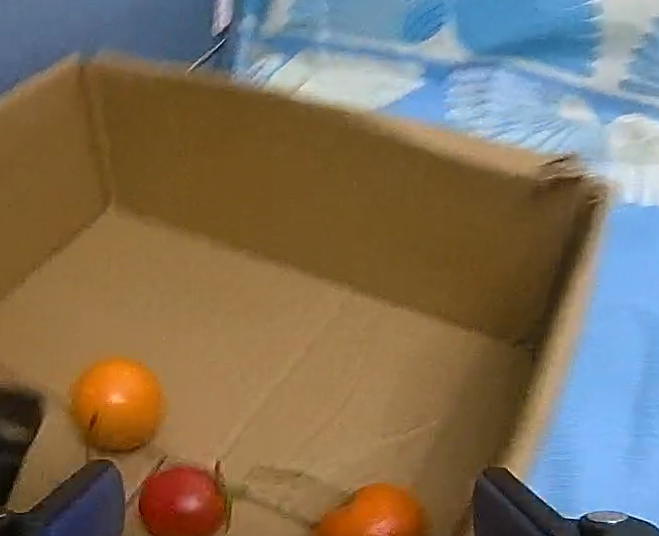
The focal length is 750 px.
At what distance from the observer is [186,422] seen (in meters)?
0.329

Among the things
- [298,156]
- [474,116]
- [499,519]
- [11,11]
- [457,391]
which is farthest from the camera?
[474,116]

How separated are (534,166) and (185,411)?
0.615 feet

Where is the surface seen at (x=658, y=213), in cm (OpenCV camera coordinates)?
(23.5, -4.1, 50.4)

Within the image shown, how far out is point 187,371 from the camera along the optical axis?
0.351 meters

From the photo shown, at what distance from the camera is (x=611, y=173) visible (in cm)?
53.8

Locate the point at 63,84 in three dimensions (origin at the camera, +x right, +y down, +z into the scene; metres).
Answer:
(-0.142, -0.100, 0.381)

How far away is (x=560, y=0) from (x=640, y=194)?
0.186 meters

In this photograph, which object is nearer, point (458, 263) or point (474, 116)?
point (458, 263)

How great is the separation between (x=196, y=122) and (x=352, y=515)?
8.67 inches

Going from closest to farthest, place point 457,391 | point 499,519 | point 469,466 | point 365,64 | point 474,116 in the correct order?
1. point 499,519
2. point 469,466
3. point 457,391
4. point 474,116
5. point 365,64

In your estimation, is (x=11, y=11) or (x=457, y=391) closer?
(x=457, y=391)

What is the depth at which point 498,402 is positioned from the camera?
33.6 cm

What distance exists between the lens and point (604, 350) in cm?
40.7

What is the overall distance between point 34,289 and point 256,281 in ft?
0.400

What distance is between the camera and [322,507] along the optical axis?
29.5 centimetres

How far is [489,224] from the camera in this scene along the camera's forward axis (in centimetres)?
33.5

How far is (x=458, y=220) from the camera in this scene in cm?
34.4

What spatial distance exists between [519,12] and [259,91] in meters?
0.339

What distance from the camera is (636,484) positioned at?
0.334 meters

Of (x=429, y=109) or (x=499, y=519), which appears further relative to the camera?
(x=429, y=109)

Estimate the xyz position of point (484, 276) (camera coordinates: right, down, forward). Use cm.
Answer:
(7.3, 0.4, 35.2)

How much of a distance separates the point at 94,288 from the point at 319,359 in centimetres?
13.0
